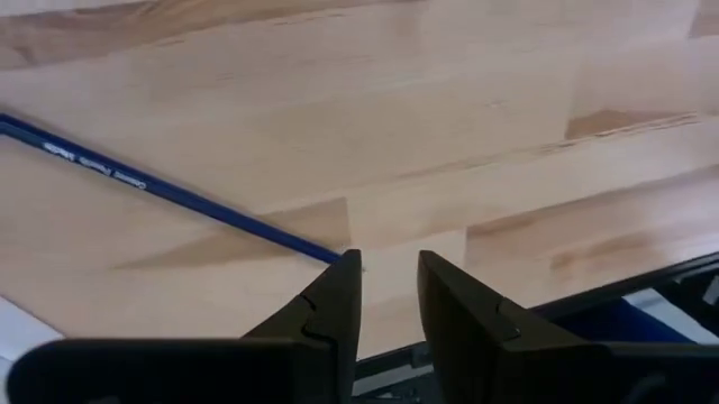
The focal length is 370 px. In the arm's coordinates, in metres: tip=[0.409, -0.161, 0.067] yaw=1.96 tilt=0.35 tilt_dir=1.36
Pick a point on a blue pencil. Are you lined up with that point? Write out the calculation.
Blue pencil: pixel (18, 129)
Where the gripper would land: (336, 164)
Gap right in the image ≈ -0.115 m
Gap up in the image ≈ 0.031 m
Image right, in the arm's axes = (cos(yaw), sin(yaw)) = (cos(1.96), sin(1.96)) = (-0.379, 0.925)
Image up, in the arm's axes = (-sin(yaw), cos(yaw)) = (-0.925, -0.379)
Move = gap right * image right + gap up * image up = -0.115 * (-0.379, 0.925) + 0.031 * (-0.925, -0.379) = (0.015, -0.118) m
New position = tip + move = (0.409, -0.161) + (0.015, -0.118) = (0.424, -0.279) m
Length of the move = sqrt(0.015^2 + (-0.118)^2) = 0.119 m
Lined up (within 0.02 m)? 0.119 >= 0.02, so no
